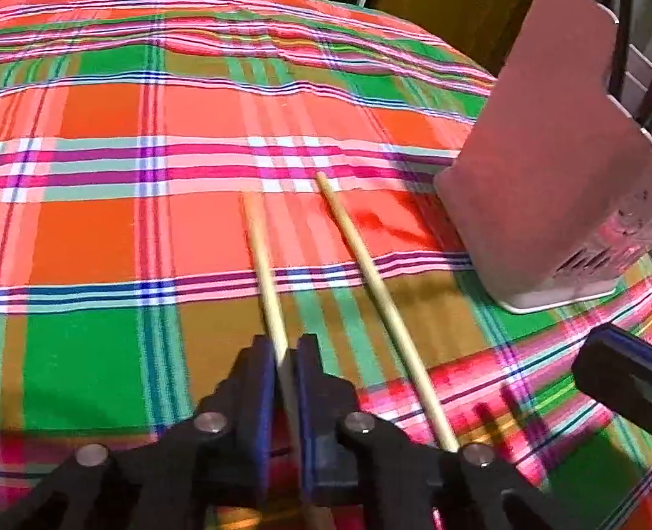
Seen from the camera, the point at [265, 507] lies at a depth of 9.7 centimeters.
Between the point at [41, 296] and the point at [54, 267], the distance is 1.3 centimeters.
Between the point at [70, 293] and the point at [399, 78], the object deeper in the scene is the point at [399, 78].
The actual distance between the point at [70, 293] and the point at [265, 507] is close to 9.6 centimeters.
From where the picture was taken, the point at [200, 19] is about 25.6 centimeters away.
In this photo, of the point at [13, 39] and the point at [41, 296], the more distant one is the point at [13, 39].
